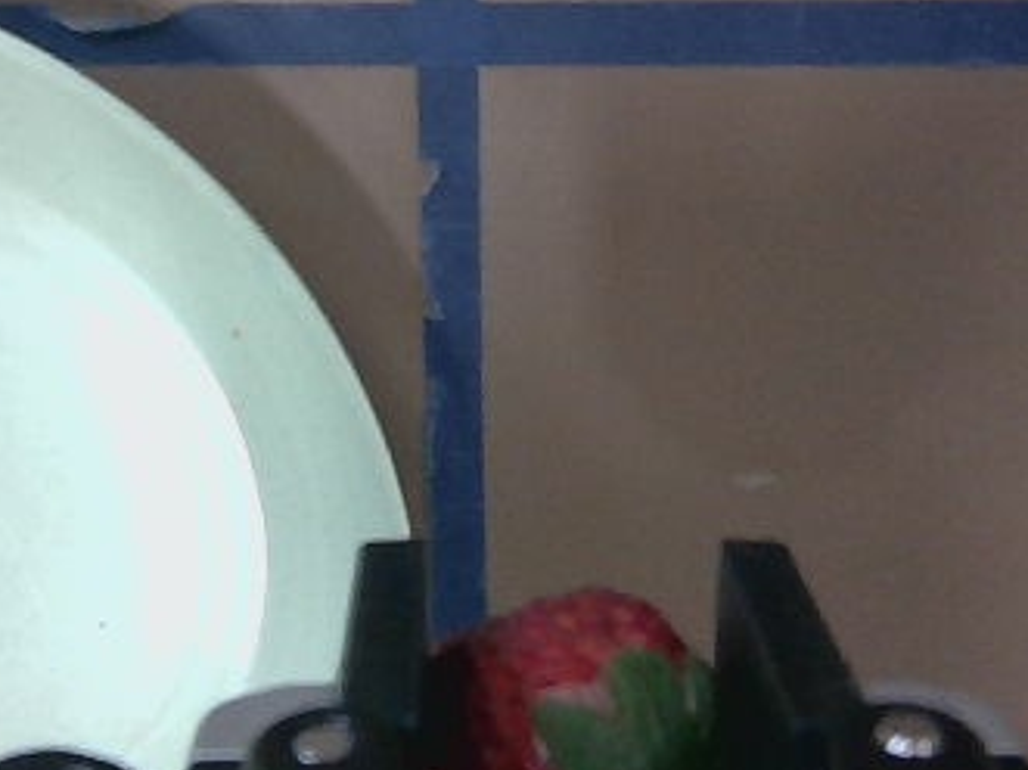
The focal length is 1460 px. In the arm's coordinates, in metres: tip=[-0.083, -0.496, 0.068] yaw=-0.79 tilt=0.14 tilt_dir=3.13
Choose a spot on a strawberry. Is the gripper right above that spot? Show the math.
Strawberry: pixel (566, 721)
Spot straight below the gripper: (576, 641)
Gap right in the image: about -0.001 m
Gap up in the image: about 0.005 m, ignoring height (the point only appears below the landing spot because of the viewpoint)
Image right, in the arm's axes = (cos(yaw), sin(yaw)) = (cos(-0.79), sin(-0.79)) = (0.704, -0.710)
Image up, in the arm's axes = (-sin(yaw), cos(yaw)) = (0.710, 0.704)
Move = gap right * image right + gap up * image up = -0.001 * (0.704, -0.710) + 0.005 * (0.710, 0.704) = (0.003, 0.004) m
Goal = tip + move = (-0.083, -0.496) + (0.003, 0.004) = (-0.080, -0.492) m
Length of the move = sqrt(0.003^2 + 0.004^2) = 0.005 m
Lined up (within 0.02 m)? 0.005 < 0.02, so yes
